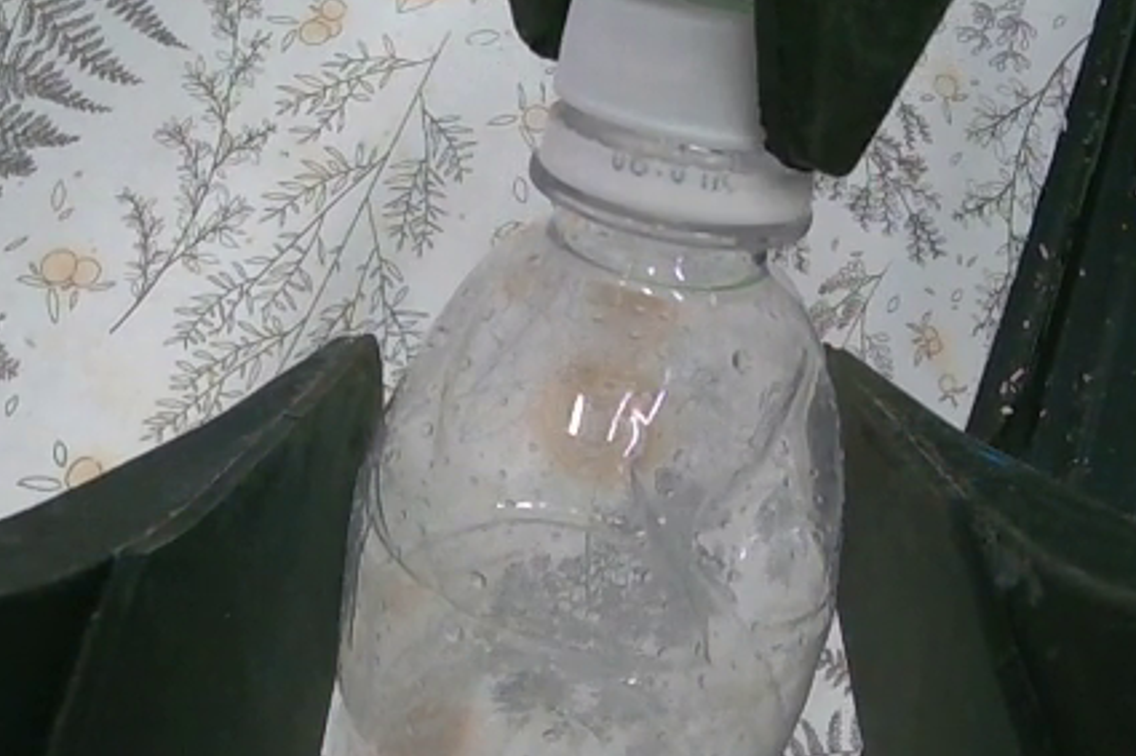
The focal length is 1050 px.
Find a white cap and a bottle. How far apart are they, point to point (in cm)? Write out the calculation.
White cap: pixel (658, 52), depth ≈ 10.1 cm
Bottle: pixel (592, 564), depth ≈ 10.7 cm
Difference across the image ≈ 5.2 cm
Depth difference = 10.7 − 10.1 = 0.6 cm
Total distance = √(difference across the image² + depth difference²) = √(5.2² + 0.6²) = 5.2 cm
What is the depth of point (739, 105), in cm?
10.1
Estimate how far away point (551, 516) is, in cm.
10.7
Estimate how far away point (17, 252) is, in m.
0.300
